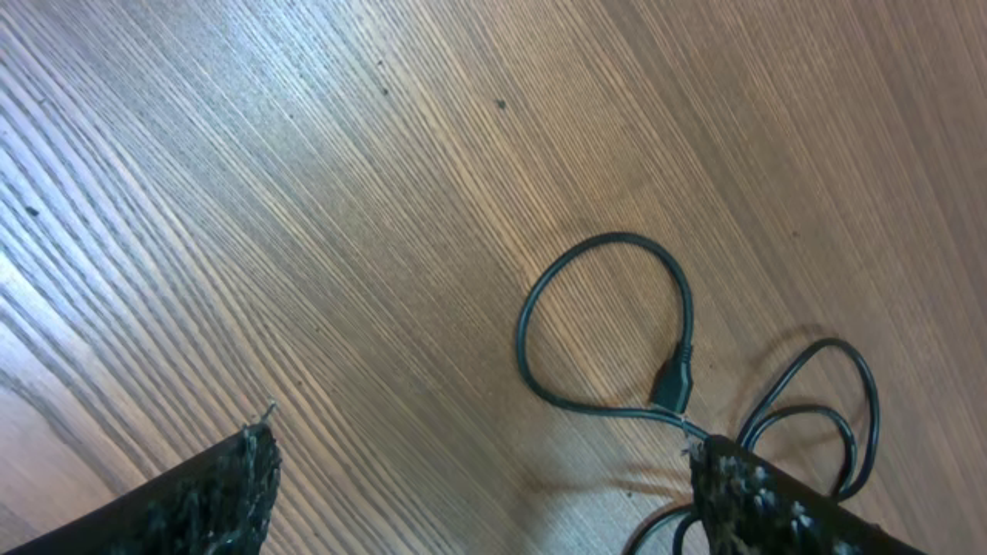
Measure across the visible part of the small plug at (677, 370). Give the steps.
Actual span ≈ 4.2 cm
Endpoints: (665, 407), (686, 346)
Span in the image = √((686 − 665)² + (407 − 346)²) = 65 px
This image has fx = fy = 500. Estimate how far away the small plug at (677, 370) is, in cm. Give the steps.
Distance from the camera = focal length × actual span ÷ span in the image = 500 × 4.2 ÷ 65 = 32.3 cm
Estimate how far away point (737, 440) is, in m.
0.341
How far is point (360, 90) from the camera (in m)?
0.251
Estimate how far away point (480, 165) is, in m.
0.272
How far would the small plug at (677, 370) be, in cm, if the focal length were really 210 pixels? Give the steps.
Distance from the camera = focal length × actual span ÷ span in the image = 210 × 4.2 ÷ 65 = 13.6 cm
